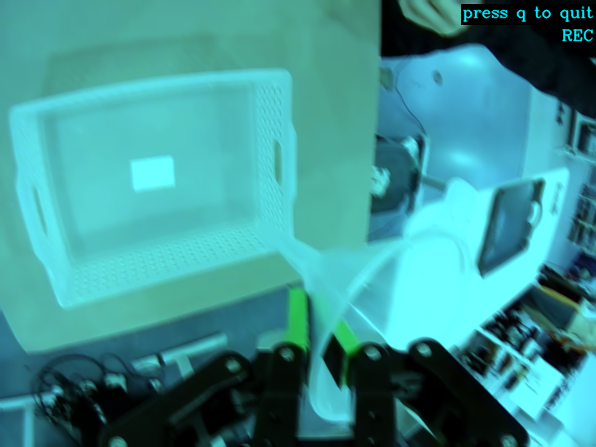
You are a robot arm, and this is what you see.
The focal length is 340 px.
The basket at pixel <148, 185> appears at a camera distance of 0.37 m.
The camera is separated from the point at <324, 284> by 0.14 m.
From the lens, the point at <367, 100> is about 0.49 m away.
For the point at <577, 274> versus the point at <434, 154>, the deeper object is the point at <577, 274>.
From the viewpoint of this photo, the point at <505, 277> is 1.09 m away.
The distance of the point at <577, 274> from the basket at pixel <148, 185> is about 6.40 m.
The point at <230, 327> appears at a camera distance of 1.59 m.
